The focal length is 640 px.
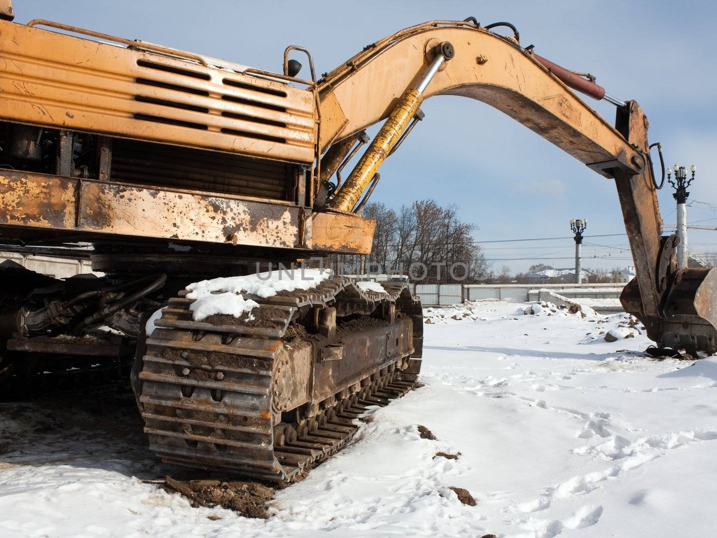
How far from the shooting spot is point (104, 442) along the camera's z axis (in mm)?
4427

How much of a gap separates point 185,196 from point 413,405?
120 inches

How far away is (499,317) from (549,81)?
15135mm

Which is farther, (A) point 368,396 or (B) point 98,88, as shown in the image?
(A) point 368,396

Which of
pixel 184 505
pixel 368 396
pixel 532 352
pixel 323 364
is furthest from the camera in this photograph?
pixel 532 352

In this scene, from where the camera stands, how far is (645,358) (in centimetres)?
973

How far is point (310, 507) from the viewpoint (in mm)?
3230

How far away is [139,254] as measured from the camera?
4466mm

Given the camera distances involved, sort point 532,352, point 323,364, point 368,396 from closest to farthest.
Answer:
point 323,364 → point 368,396 → point 532,352

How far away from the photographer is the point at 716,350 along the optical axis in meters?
9.32

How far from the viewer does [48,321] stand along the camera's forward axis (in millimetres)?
4710

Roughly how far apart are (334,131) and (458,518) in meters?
2.96

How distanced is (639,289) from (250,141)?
25.0 feet

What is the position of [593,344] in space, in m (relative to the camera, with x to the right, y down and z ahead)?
(4.63, 1.49, 12.55)

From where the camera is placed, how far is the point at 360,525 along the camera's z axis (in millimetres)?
3034

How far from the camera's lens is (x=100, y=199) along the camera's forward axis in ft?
11.7

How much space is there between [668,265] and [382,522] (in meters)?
7.82

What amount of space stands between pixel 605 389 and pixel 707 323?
145 inches

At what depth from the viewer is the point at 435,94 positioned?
5.94 m

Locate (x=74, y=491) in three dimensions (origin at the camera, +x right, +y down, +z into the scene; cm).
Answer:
(-136, 107, 311)

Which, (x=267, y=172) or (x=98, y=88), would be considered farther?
(x=267, y=172)

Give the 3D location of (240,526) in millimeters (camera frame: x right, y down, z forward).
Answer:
(-538, 1174, 2944)
